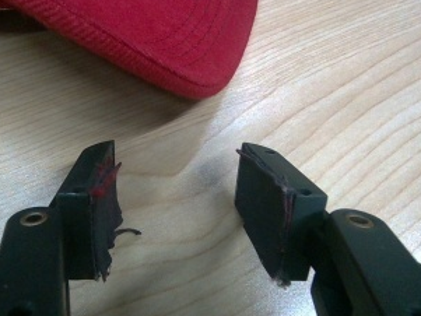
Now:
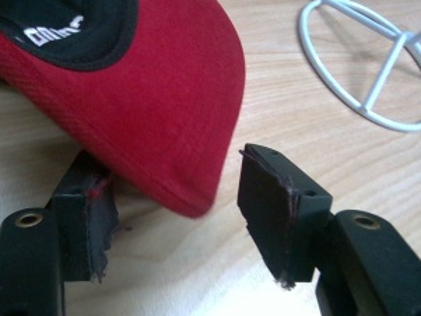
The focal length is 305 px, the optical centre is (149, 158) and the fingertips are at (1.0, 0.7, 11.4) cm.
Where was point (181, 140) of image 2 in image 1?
[176, 37]
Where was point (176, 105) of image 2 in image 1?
[171, 6]
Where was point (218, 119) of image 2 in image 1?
[227, 24]
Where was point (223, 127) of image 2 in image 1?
[231, 39]
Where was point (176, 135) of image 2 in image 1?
[169, 33]
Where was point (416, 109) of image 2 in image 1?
out of view
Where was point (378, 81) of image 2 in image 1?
out of view
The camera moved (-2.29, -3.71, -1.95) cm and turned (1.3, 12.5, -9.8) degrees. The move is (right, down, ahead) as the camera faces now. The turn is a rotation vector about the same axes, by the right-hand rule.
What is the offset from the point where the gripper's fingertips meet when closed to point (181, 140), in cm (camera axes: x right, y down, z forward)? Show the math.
Match in image 1: (176, 37)
Lens distortion: small
Corrected for the turn = (176, 37) rotated by (-1.3, -12.5, 9.8) degrees = (129, 46)
Disparity in y = 46 - 140 = -94 px
Pixels from centre = 46 - 158 = -112 px
Depth = (focal length × move down - pixels from centre × move ahead) / disparity = (305 × (-3.71) - (-112) × (-1.95)) / (-94) = (-1131.55 - 218.4) / (-94) = -1349.95 / (-94) = 14.4 cm
Right of the camera = (x - centre x) × depth / focal length = (181 - 149) × 14.4 / 305 = 1.5 cm
Down from the camera = (y - centre y) × depth / focal length = (140 - 158) × 14.4 / 305 = -0.8 cm
From the fingertips = (right, down, depth) - fingertips = (1.5, -0.8, 14.4) - (1.0, 0.7, 11.4) = (0.5, -1.5, 3.0) cm
Between the fingers? no
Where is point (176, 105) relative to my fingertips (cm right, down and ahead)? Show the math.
Match in image 1: (171, 6)
Lens distortion: small
Corrected for the turn = (171, 6) rotated by (-1.3, -12.5, 9.8) degrees = (129, 15)
Disparity in y = 15 - 105 = -90 px
Pixels from centre = 15 - 158 = -143 px
Depth = (focal length × move down - pixels from centre × move ahead) / disparity = (305 × (-3.71) - (-143) × (-1.95)) / (-90) = (-1131.55 - 278.85) / (-90) = -1410.4 / (-90) = 15.7 cm
Right of the camera = (x - centre x) × depth / focal length = (176 - 149) × 15.7 / 305 = 1.4 cm
Down from the camera = (y - centre y) × depth / focal length = (105 - 158) × 15.7 / 305 = -2.7 cm
From the fingertips = (right, down, depth) - fingertips = (1.4, -2.7, 15.7) - (1.0, 0.7, 11.4) = (0.4, -3.4, 4.3) cm
Between the fingers? no
